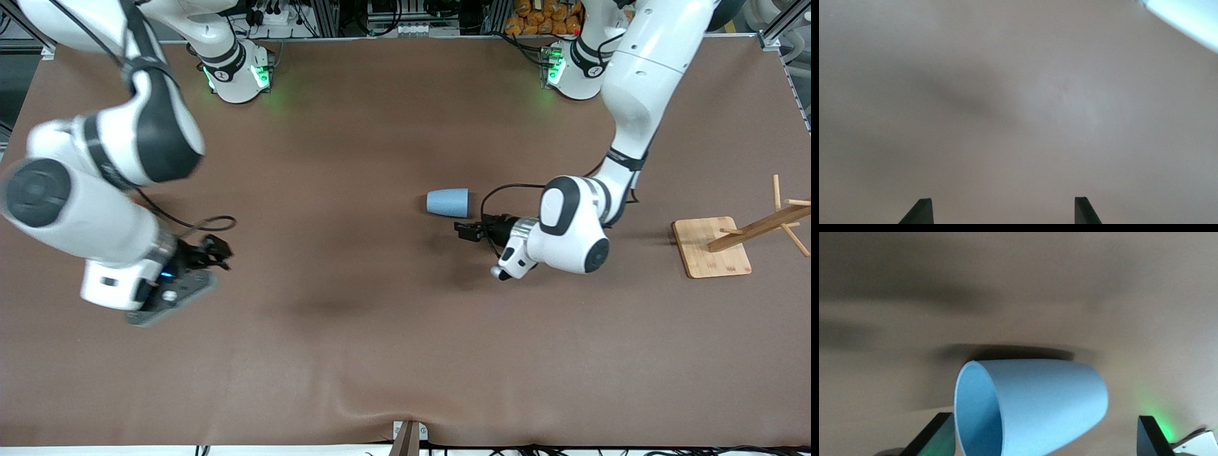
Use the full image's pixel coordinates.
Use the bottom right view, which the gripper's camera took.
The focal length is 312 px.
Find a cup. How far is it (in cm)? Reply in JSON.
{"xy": [1028, 415], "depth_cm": 18.4}
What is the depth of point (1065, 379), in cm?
21.8
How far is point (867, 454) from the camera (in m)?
0.257
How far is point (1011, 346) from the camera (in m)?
0.232
